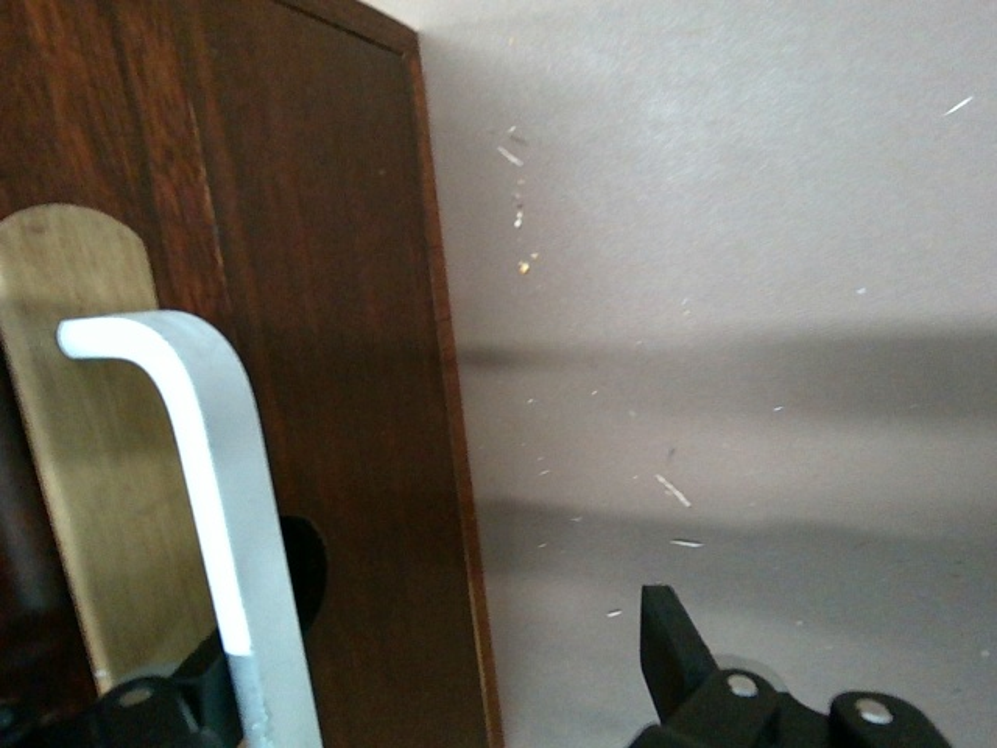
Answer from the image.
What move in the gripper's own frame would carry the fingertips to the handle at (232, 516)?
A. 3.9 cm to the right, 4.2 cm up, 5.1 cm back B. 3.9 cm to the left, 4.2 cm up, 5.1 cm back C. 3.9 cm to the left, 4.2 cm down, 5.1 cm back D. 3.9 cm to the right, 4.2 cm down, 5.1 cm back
B

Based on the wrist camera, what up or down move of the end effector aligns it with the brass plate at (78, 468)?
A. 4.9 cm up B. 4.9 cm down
A

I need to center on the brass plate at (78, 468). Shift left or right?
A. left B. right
A

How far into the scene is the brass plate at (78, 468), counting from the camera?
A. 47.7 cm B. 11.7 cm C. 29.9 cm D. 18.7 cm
B

